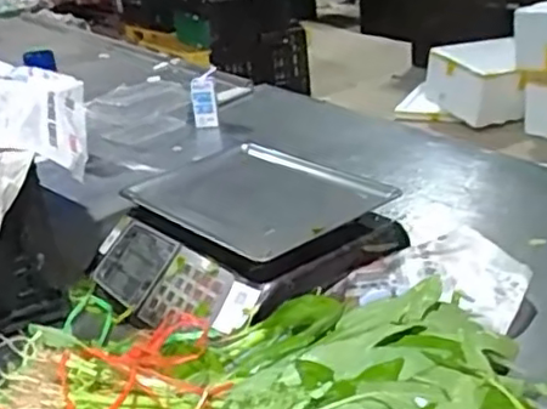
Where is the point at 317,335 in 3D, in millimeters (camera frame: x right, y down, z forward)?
(44, 131, 727)

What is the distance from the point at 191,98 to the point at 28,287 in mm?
875

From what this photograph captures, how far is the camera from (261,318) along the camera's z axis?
797 mm

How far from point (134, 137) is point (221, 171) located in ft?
1.914

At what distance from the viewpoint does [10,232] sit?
89.7 centimetres

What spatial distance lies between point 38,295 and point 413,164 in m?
0.738

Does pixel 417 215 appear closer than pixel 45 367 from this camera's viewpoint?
No

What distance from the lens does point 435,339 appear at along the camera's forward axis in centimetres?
72.0

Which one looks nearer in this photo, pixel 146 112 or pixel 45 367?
pixel 45 367

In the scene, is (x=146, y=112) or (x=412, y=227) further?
(x=146, y=112)

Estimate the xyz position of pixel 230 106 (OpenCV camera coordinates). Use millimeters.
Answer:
(-111, -254, 1854)

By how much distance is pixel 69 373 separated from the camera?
2.112ft

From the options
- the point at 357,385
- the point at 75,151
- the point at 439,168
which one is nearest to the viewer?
the point at 357,385

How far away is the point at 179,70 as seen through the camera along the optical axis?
91.30 inches

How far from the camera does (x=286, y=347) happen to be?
713 mm

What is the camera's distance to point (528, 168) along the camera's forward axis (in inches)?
53.48

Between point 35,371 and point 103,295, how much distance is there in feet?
1.083

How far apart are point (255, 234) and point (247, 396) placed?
295 mm

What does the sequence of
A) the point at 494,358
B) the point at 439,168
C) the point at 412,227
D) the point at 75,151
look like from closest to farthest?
1. the point at 494,358
2. the point at 75,151
3. the point at 412,227
4. the point at 439,168

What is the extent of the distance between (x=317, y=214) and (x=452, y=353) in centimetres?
33.1

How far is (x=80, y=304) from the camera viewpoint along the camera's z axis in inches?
39.17

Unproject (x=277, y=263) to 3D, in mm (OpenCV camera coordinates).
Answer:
(5, 67, 821)

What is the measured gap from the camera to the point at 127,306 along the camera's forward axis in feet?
3.115
